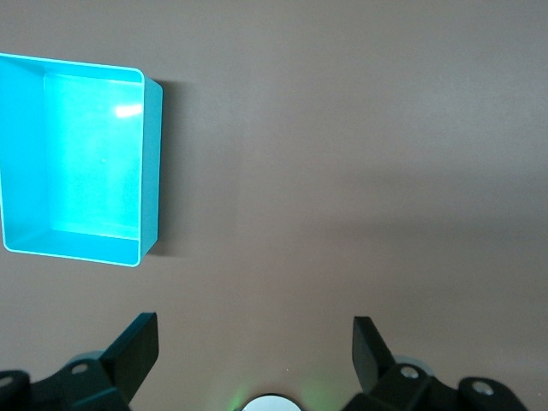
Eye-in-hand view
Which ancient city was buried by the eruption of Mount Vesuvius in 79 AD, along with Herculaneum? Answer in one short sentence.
The city of Pompeii was buried by the eruption.
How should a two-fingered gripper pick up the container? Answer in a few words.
Pinch one side wall by the rim.
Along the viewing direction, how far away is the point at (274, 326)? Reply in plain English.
The scene depth at the point at (274, 326) is 693 millimetres.
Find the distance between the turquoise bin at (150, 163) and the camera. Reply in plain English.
The scene depth at the turquoise bin at (150, 163) is 573 millimetres.
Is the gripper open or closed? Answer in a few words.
It is open.
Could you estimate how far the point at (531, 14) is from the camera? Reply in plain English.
The camera is separated from the point at (531, 14) by 550 millimetres.
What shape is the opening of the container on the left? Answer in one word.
Rectangular
